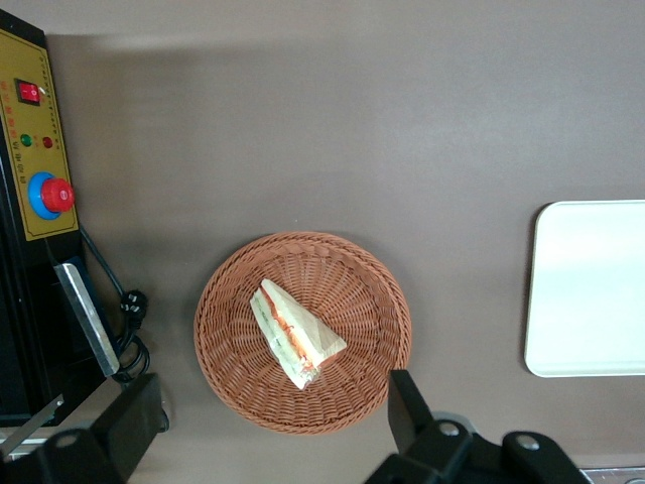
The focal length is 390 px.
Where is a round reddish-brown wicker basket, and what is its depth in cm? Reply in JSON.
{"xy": [232, 374], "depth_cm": 56.1}
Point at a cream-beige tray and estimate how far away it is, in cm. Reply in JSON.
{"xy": [590, 287], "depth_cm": 56.6}
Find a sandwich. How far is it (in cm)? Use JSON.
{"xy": [295, 333], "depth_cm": 47.7}
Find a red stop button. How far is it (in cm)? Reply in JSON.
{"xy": [59, 196], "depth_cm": 47.1}
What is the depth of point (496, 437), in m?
0.617
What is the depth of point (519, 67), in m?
0.510
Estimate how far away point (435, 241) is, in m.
0.556
